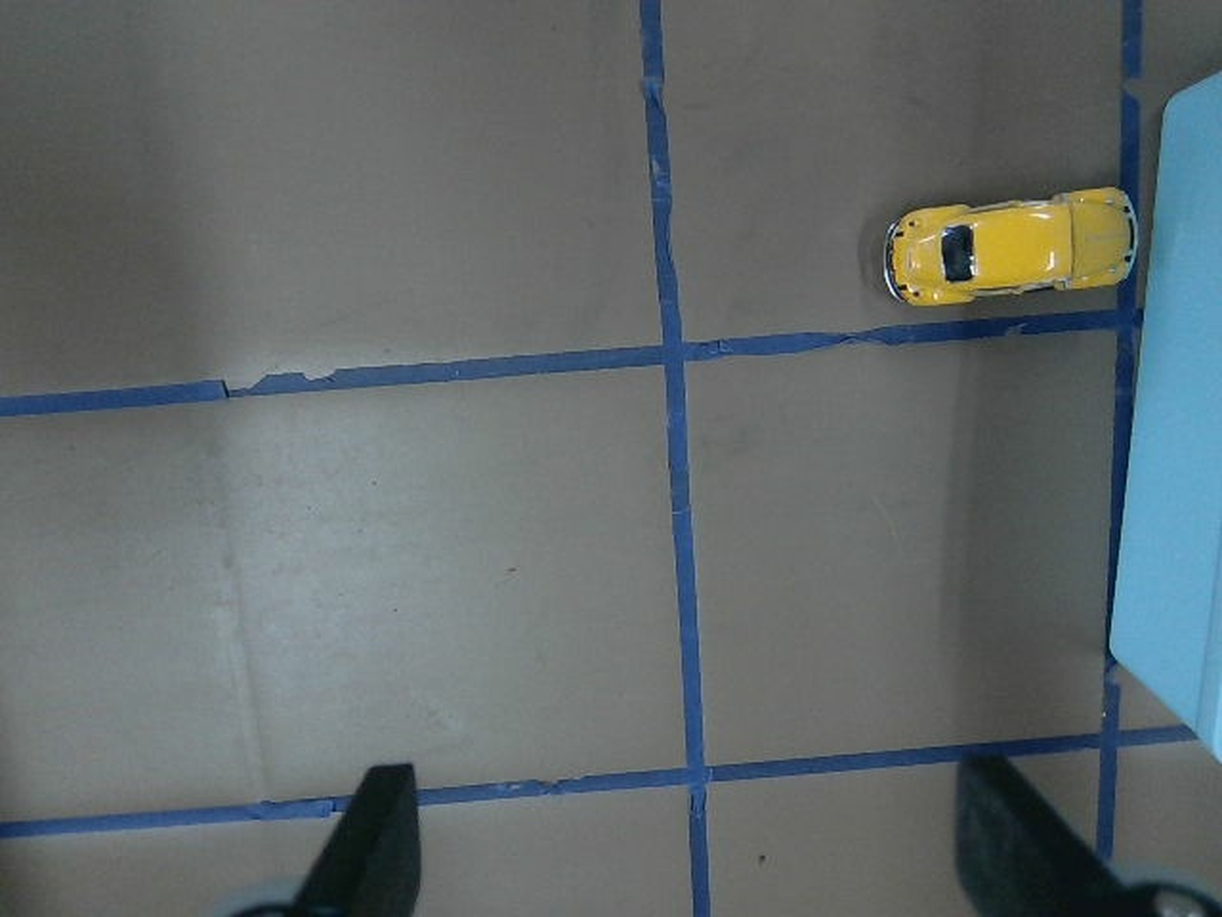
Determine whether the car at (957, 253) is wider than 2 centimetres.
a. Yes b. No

a

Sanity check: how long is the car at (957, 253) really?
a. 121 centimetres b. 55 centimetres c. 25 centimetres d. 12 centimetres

d

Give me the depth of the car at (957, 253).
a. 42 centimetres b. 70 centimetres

a

